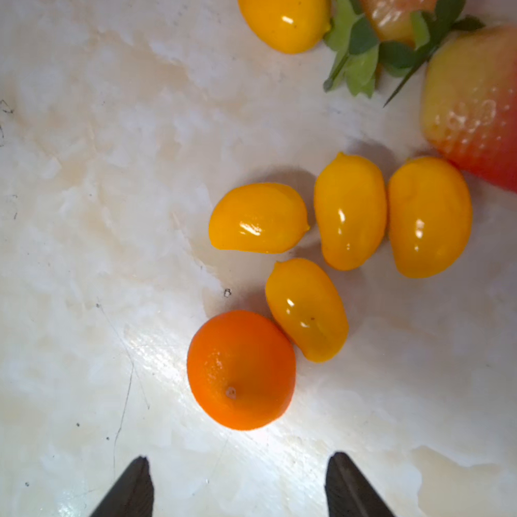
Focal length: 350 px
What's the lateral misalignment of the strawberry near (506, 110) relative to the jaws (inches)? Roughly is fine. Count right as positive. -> 3
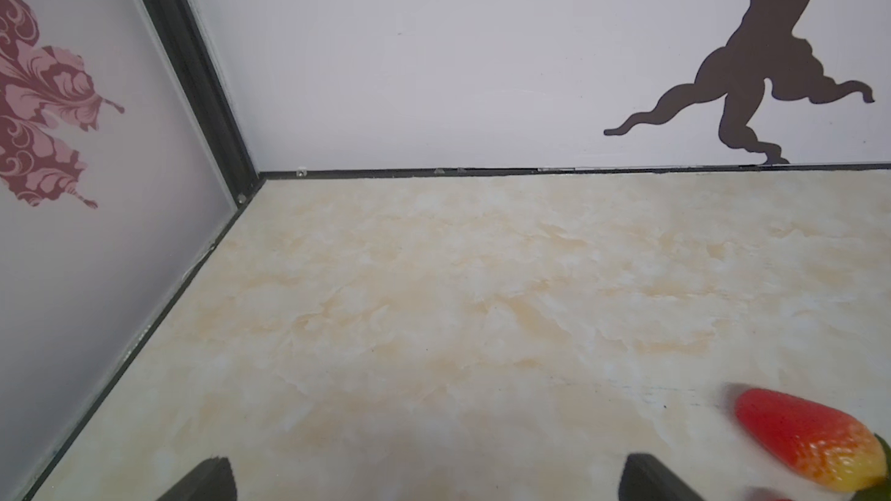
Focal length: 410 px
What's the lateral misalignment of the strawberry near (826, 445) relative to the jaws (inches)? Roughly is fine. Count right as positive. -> 8
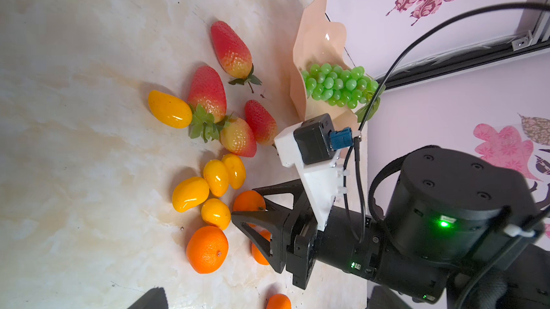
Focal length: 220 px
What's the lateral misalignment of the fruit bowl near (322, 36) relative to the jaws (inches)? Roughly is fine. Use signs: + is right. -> 4
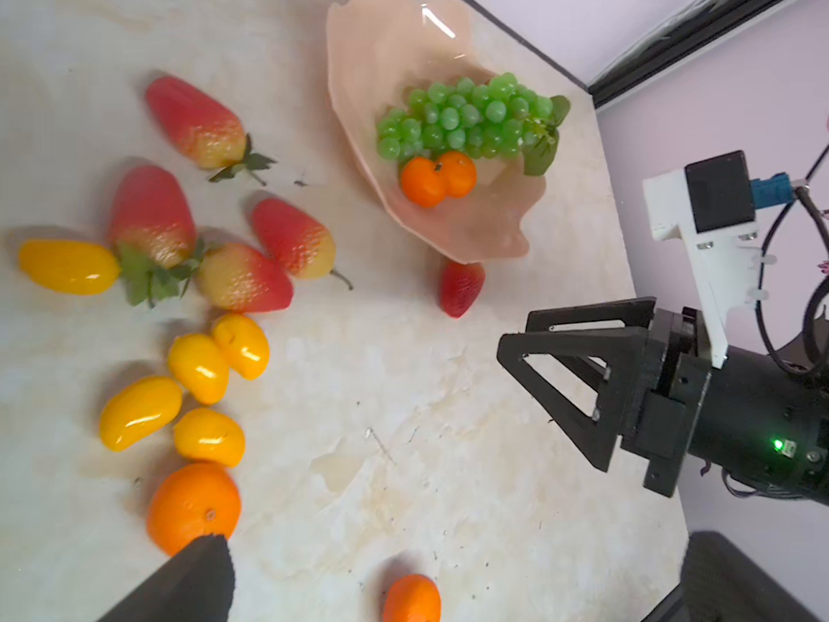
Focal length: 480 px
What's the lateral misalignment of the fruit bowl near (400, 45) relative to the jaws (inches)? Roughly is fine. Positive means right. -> -2
